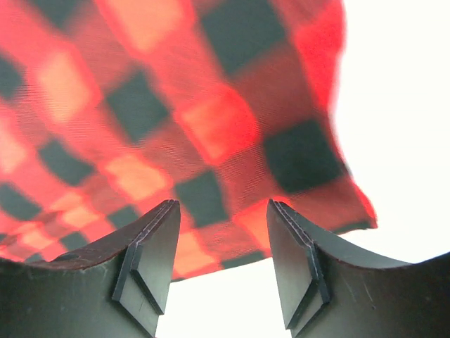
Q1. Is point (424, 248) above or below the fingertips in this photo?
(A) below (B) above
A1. A

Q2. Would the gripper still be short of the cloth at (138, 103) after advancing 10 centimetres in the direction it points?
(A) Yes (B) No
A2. B

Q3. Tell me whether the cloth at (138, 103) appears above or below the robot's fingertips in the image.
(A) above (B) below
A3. A

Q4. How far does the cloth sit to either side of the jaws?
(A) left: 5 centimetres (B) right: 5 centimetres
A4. A

